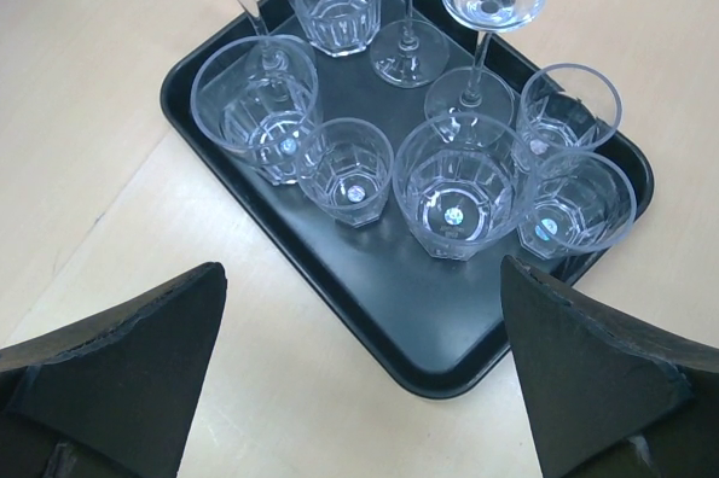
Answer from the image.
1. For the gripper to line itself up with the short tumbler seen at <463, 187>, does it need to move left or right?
Right.
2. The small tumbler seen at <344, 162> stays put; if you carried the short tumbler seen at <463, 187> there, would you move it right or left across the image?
Left.
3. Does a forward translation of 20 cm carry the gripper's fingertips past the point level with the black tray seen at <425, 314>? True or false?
True.
